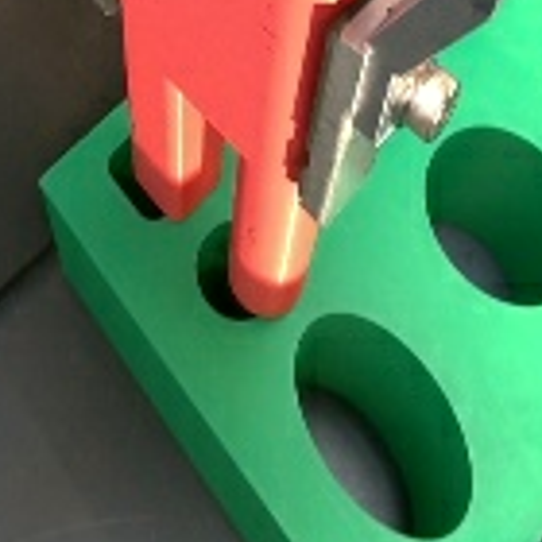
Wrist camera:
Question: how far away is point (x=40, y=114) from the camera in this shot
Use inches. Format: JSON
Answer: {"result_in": 8.8}

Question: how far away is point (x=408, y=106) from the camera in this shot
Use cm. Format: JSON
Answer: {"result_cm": 11.1}

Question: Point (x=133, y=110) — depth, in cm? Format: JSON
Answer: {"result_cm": 17.6}

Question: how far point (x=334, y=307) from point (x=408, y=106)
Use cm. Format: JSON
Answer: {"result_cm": 8.6}

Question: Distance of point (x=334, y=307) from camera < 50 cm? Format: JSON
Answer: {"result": true}

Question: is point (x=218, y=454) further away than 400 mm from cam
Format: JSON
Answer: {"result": false}

